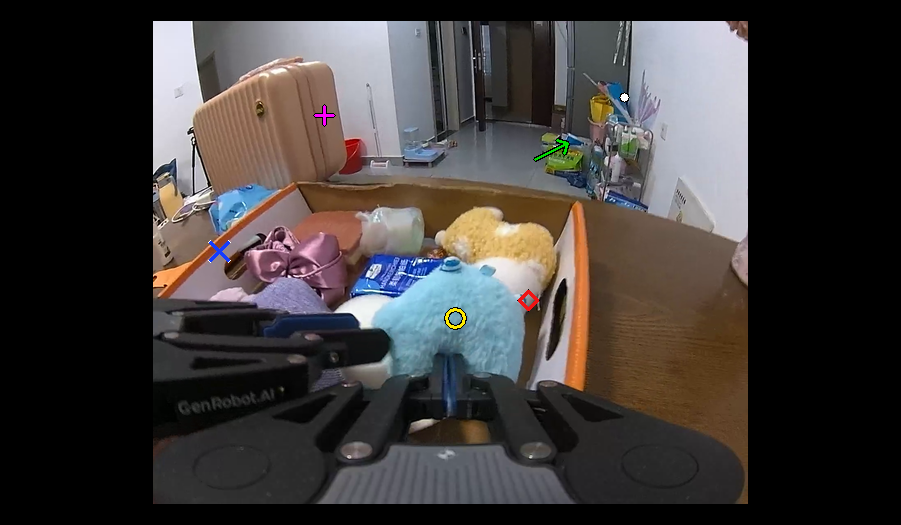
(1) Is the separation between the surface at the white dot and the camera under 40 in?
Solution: No.
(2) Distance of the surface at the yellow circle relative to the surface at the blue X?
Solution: Roughly 10.3 in in a straight line.
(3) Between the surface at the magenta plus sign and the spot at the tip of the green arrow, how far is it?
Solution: I get 96.6 in.
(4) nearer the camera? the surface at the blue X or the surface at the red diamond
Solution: The surface at the red diamond is nearer.
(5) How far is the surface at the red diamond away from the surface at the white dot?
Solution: That's roughly 102.6 in.
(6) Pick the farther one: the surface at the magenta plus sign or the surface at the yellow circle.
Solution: I'd go with the surface at the magenta plus sign.
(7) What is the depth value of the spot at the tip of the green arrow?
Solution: Somewhere near 94.7 in.
